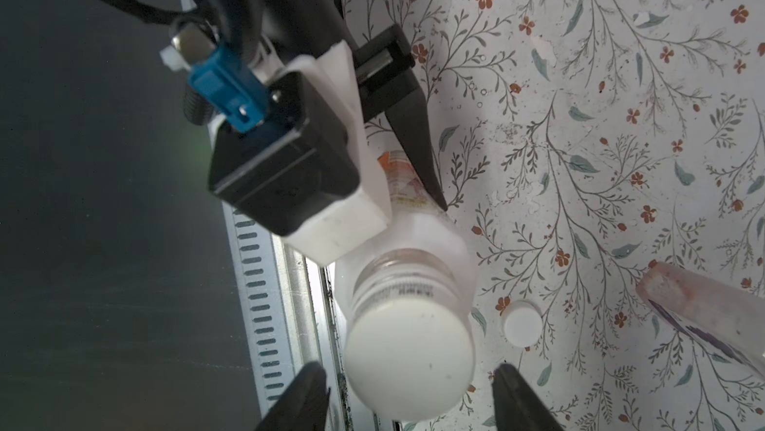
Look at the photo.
Prompt: To crop the white cap at [521, 317] out of this picture while leaving the bottle at [706, 312] in, which edge, right or left, should the crop come from?
Response: Left.

Prompt: Which side of the image centre has room free of the bottle at [706, 312], right or left?
Response: Left.

